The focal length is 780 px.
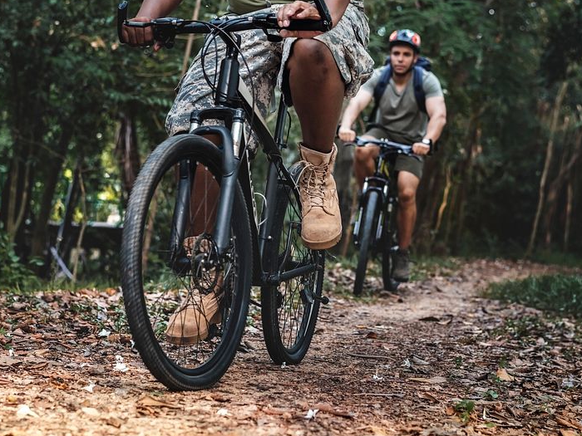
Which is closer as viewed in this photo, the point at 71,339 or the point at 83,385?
the point at 83,385

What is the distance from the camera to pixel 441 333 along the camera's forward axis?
4.73 metres

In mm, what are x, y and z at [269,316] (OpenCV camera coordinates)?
(-82, 385, 3053)

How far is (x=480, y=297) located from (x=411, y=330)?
2.85 m

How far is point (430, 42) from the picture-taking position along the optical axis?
415 inches

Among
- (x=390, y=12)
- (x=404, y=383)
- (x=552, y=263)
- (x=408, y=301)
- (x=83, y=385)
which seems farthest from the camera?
(x=552, y=263)

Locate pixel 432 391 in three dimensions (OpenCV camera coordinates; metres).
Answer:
(0.54, 0.66, 2.95)

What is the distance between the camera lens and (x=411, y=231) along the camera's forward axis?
23.5 feet

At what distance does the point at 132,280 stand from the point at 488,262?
40.4 ft

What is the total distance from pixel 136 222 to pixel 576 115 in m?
16.9

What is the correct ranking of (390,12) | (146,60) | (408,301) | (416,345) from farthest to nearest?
(390,12) > (146,60) > (408,301) > (416,345)

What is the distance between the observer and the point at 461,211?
46.1 ft

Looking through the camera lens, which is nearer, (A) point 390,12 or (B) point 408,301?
(B) point 408,301

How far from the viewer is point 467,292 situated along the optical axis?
797 cm

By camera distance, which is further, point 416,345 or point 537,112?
point 537,112

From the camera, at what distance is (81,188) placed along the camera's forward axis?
10.4 m

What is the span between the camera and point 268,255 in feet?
9.85

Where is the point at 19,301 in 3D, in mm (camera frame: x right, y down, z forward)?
(-1539, 472, 4520)

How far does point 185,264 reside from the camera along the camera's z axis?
253 cm

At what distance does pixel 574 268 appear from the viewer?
14165 millimetres

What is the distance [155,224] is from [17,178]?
4.20 meters

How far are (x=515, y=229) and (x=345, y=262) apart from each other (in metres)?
10.4

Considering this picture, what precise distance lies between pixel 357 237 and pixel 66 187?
5.59m
